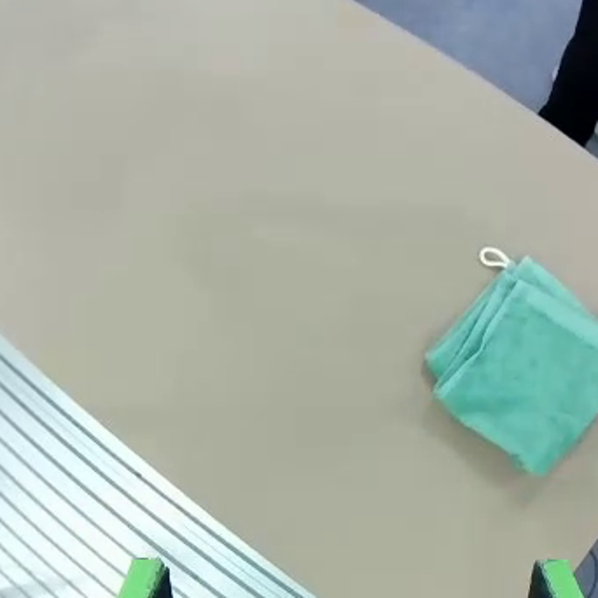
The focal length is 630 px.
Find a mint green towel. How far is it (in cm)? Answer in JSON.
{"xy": [528, 368], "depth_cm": 64.1}
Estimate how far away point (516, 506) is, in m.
0.65
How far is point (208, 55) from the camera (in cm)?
70.1
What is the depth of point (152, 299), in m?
0.67
